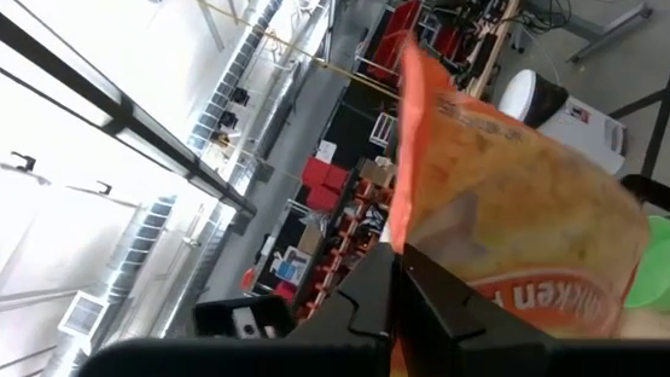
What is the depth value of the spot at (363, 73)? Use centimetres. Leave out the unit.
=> 468.7
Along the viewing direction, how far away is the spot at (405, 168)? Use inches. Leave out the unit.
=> 3.9
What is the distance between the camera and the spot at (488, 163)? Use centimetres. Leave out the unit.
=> 11.1
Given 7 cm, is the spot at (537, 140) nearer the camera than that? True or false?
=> false
